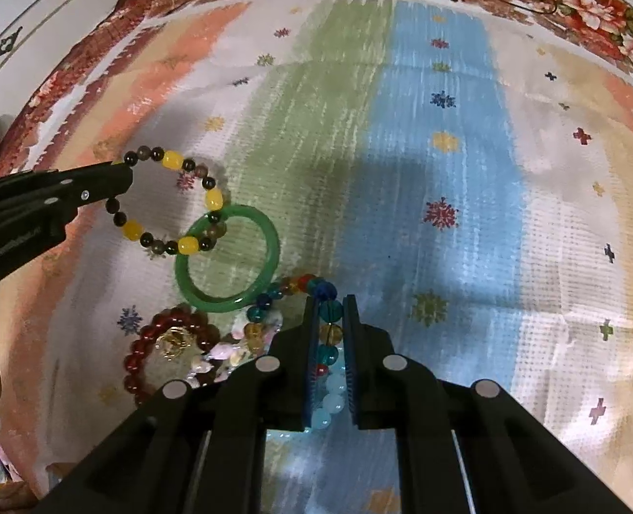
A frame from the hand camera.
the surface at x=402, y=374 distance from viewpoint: 7 centimetres.
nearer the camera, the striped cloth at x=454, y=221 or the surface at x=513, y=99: The striped cloth at x=454, y=221.
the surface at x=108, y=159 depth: 24 centimetres.
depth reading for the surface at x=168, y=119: 25 centimetres.
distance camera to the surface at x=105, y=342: 18 centimetres.
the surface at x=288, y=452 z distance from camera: 14 centimetres.
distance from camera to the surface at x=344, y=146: 21 centimetres.
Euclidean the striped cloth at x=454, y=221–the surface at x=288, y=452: 17 centimetres.
